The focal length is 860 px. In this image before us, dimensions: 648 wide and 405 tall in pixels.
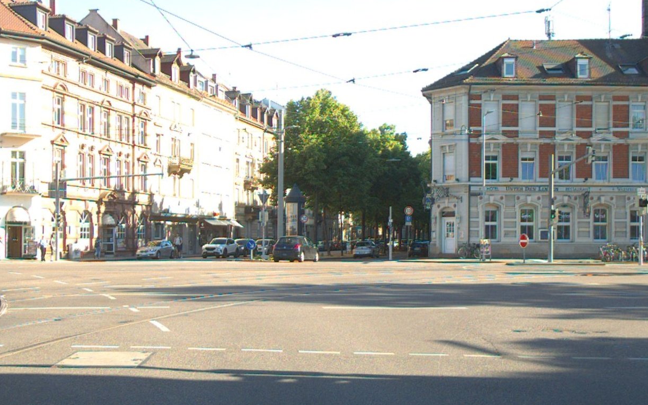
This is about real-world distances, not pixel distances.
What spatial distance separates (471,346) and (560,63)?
5281cm

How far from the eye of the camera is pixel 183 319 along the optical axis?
14.1 meters

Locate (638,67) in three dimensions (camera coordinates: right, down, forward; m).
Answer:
(21.73, -8.87, 60.75)

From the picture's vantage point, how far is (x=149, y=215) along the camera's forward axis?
75.4 metres

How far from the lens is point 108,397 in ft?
24.5

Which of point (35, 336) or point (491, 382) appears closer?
point (491, 382)

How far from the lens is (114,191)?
2704 inches

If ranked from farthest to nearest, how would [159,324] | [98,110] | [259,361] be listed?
[98,110] → [159,324] → [259,361]

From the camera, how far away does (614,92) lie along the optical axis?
59274 mm

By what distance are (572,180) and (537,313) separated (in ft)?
147

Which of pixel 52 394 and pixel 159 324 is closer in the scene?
pixel 52 394

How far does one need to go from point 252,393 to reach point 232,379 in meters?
0.81

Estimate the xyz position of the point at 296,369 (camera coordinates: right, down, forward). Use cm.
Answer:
(-30, 173, 929)

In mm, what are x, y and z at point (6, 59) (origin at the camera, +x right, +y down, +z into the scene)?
(-21208, -9089, 56846)

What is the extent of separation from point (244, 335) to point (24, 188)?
1942 inches

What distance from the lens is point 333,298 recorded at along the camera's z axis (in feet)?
61.2

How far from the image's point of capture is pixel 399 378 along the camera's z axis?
885 centimetres

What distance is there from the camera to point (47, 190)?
2326 inches

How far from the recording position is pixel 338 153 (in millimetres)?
68482

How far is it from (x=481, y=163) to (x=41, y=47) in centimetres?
3085

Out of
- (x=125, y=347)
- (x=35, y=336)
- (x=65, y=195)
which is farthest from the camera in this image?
(x=65, y=195)

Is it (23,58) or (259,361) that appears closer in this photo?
(259,361)

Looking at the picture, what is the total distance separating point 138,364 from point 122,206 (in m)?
63.4
